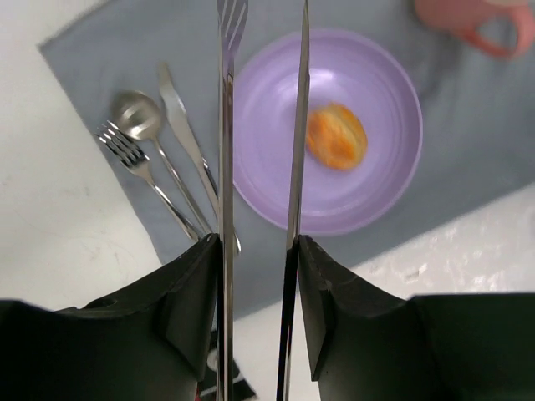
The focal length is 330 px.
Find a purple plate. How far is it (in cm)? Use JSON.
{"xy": [267, 176], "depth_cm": 34.9}
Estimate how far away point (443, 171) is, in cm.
35.0
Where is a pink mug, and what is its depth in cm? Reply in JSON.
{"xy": [468, 21], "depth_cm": 27.9}
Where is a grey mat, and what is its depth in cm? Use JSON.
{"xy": [83, 58], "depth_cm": 33.1}
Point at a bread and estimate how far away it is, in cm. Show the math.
Pixel: (337, 136)
Edges: (335, 169), (339, 103)
Apparent size = √((339 - 335)² + (169 - 103)²) = 66 px
True size ≈ 6.1 cm
Depth = focal length · true size / apparent size = 330 · 6.1 / 66 = 30.5 cm
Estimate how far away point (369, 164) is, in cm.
34.5
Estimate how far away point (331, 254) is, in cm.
37.1
